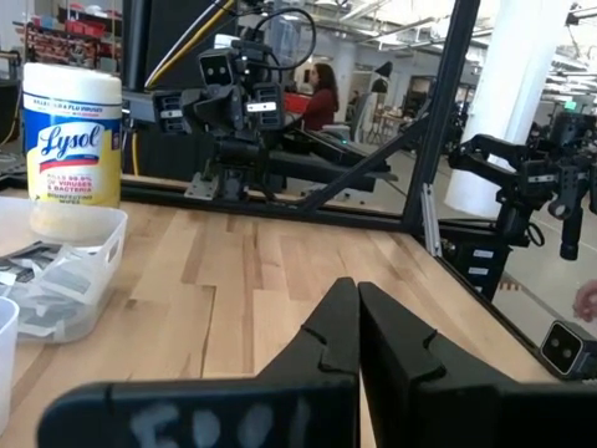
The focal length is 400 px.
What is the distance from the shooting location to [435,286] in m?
0.442

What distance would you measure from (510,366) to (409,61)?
3.789 metres

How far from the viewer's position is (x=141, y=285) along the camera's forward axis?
367 millimetres

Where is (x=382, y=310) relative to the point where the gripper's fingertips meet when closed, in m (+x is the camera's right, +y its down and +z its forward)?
(0.001, -0.002, -0.023)

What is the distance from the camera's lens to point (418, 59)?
3.619 meters

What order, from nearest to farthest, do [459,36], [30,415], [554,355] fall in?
[30,415] → [554,355] → [459,36]

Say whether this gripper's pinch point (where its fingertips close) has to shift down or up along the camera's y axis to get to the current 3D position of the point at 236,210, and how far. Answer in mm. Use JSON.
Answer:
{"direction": "up", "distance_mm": 38}

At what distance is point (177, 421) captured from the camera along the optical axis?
0.037 metres

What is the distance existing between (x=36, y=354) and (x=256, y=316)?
6.27 inches

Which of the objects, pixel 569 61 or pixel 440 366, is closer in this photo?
pixel 440 366

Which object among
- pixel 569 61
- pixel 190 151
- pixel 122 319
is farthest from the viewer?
pixel 569 61

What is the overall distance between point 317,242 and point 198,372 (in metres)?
0.251

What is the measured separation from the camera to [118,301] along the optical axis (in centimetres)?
34.3

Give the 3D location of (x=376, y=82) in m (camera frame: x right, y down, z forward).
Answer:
(0.678, -1.225, 3.462)

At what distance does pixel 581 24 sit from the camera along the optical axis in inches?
139.83

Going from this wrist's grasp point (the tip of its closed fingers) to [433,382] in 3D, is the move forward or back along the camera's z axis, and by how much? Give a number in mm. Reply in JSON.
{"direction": "back", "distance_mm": 52}

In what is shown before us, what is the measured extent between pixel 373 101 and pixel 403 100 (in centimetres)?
33.9

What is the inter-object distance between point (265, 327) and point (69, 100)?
0.292 meters

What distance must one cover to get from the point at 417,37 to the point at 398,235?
3645 millimetres

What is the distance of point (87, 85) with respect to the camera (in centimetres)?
40.5

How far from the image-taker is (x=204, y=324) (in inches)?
13.08

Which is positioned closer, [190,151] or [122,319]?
[122,319]

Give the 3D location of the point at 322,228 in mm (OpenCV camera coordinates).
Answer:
(33, 6, 538)

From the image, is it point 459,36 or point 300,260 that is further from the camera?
point 459,36

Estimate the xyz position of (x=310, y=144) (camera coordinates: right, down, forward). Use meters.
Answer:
(0.025, -0.161, 0.822)

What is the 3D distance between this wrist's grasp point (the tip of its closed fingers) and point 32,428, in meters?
0.232

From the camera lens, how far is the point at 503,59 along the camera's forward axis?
9.678ft
